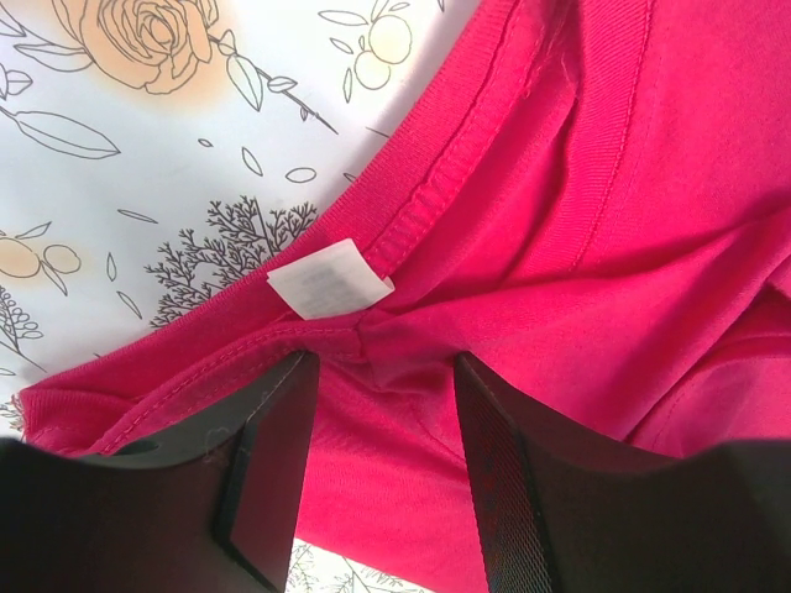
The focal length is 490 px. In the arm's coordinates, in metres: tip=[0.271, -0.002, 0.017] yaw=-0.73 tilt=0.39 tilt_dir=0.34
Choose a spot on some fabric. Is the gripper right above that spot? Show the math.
Fabric: at (572, 213)
Going straight down, the gripper lands at: (381, 359)
Error right in the image ≈ 0.053 m
Error up in the image ≈ 0.045 m
Image right, in the arm's axes = (cos(yaw), sin(yaw)) = (cos(-0.73), sin(-0.73)) = (0.745, -0.667)
Image up, in the arm's axes = (-sin(yaw), cos(yaw)) = (0.667, 0.745)
Move = error right * image right + error up * image up = 0.053 * (0.745, -0.667) + 0.045 * (0.667, 0.745) = (0.070, -0.002) m
New position = tip + move = (0.271, -0.002) + (0.070, -0.002) = (0.341, -0.004) m
Length of the move = sqrt(0.070^2 + (-0.002)^2) = 0.070 m
Lined up (within 0.02 m)? 0.070 >= 0.02, so no
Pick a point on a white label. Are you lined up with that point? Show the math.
White label: at (330, 283)
Going straight down, the gripper lands at: (381, 359)
Error right in the image ≈ -0.014 m
Error up in the image ≈ 0.029 m
Image right, in the arm's axes = (cos(yaw), sin(yaw)) = (cos(-0.73), sin(-0.73)) = (0.745, -0.667)
Image up, in the arm's axes = (-sin(yaw), cos(yaw)) = (0.667, 0.745)
Move = error right * image right + error up * image up = -0.014 * (0.745, -0.667) + 0.029 * (0.667, 0.745) = (0.009, 0.031) m
New position = tip + move = (0.271, -0.002) + (0.009, 0.031) = (0.280, 0.029) m
Length of the move = sqrt(0.009^2 + 0.031^2) = 0.032 m
Lined up (within 0.02 m)? 0.032 >= 0.02, so no
